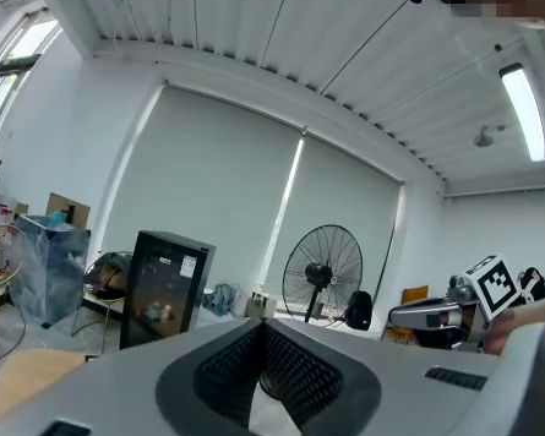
Question: How far does the camera sit from the point at (252, 235) in m?
Answer: 1.94 m

Question: Please tell me the depth of the point at (399, 199) as seen from the camera. Use m.
Answer: 2.54 m

Question: The point at (375, 246) or the point at (216, 282), farther from camera?
Answer: The point at (375, 246)

Question: How far does the camera sit from the point at (294, 154) in m?
Answer: 2.10 m

Question: Please report the distance between the lens and the point at (424, 212). Use m.
Answer: 2.42 m

Question: Please compute the straight-line distance between the point at (399, 199) and the point at (252, 235). Use m.
Answer: 2.31 m

